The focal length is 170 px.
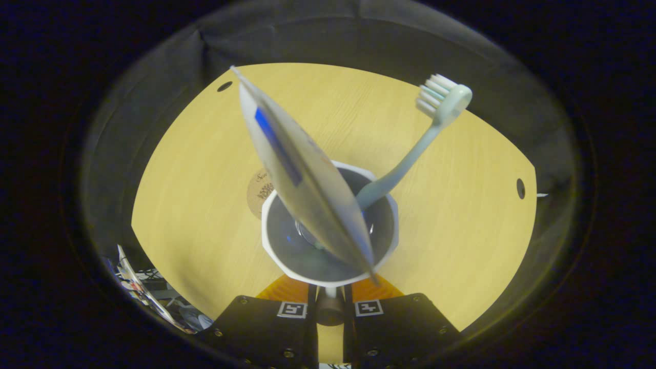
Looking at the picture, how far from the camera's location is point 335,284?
77 millimetres

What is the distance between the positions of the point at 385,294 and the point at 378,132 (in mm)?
245

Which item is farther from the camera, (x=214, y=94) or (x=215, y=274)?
(x=214, y=94)

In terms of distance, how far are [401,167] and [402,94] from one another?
1.037ft

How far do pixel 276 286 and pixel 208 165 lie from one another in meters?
0.280

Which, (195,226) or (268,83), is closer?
(195,226)

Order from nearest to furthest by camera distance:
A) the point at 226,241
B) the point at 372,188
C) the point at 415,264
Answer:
1. the point at 372,188
2. the point at 415,264
3. the point at 226,241

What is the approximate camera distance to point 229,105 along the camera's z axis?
289mm

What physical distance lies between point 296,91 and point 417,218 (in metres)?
0.344

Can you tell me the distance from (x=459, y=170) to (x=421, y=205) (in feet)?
0.361

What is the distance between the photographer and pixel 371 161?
0.755ft

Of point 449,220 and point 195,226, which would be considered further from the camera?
point 195,226

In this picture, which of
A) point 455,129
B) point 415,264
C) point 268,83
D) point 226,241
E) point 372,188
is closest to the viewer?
point 372,188

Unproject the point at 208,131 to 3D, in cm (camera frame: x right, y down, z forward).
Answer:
(-26.6, -14.3, 27.3)

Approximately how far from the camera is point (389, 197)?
0.089 m

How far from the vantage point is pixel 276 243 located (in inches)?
3.48

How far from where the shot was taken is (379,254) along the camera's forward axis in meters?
0.085

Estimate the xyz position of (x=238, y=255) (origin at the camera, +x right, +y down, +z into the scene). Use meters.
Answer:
(-0.139, 0.115, 0.205)

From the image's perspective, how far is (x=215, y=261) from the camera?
0.665 feet

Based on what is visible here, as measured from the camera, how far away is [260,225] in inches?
8.49

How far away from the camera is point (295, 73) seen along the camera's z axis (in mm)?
306

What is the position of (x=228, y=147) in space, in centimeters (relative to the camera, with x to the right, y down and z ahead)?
(-18.6, -8.6, 25.5)

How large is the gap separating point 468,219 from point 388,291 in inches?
8.65
